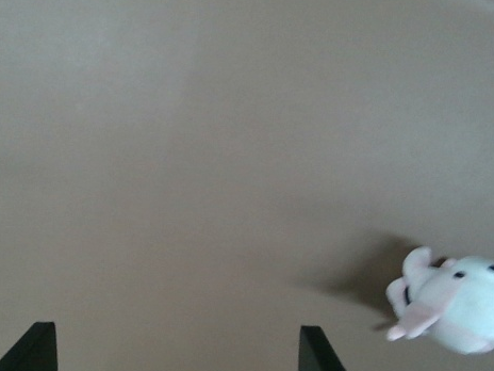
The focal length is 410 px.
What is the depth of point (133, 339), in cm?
65.9
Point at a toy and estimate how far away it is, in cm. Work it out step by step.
Pixel: (460, 302)
Edges: (457, 352), (474, 257)
Size in the image = sqrt((474 - 457)^2 + (352 - 257)^2) = 97 px
Physical size: about 11.9 cm
Depth = focal length * physical size / size in the image = 410 * 11.9 / 97 = 50.3 cm
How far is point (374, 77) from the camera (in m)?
0.576
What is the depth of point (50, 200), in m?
0.632
